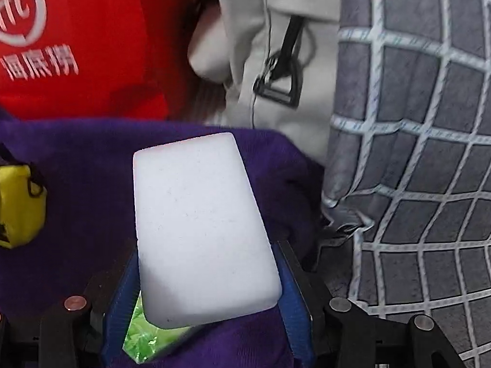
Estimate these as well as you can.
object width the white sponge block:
5 centimetres
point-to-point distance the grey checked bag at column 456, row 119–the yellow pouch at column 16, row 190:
31 centimetres
